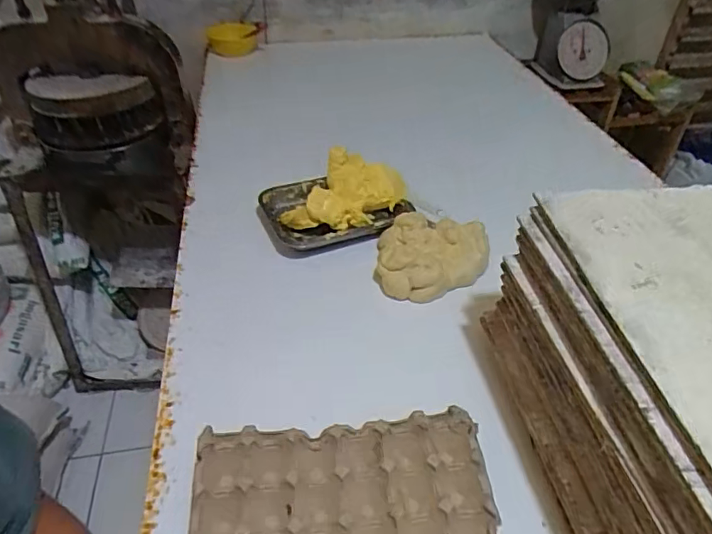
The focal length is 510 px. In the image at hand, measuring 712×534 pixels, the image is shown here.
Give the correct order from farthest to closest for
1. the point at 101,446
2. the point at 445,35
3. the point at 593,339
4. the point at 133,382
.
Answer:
the point at 445,35, the point at 133,382, the point at 101,446, the point at 593,339

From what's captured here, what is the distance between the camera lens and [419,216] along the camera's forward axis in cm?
91.5

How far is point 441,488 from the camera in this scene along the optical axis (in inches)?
22.39

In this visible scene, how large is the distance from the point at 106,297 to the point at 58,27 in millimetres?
905

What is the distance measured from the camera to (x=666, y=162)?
1.978 meters

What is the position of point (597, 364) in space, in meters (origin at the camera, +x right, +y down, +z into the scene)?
(0.215, 0.087, 0.452)

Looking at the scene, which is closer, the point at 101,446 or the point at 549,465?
the point at 549,465

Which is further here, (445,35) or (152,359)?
(445,35)

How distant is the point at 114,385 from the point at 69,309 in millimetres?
290

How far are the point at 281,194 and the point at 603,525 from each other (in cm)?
75.3

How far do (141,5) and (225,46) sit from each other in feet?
0.966

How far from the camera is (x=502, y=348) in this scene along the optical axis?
675 millimetres

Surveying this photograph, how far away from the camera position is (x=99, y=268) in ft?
5.828

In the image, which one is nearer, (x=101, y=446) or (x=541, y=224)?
(x=541, y=224)

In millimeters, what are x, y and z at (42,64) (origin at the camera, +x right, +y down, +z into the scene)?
(-819, -530, 1329)

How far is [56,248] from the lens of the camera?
157.8 cm

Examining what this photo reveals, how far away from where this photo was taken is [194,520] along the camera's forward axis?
50.1 cm

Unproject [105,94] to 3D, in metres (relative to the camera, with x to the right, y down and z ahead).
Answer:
(-0.635, -0.437, 1.290)

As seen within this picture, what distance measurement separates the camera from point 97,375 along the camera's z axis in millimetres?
1645

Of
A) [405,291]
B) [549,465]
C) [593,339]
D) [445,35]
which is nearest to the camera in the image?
[593,339]

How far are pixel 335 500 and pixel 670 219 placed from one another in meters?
0.476

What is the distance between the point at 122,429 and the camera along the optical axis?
154.8 cm

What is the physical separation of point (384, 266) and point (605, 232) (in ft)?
1.120
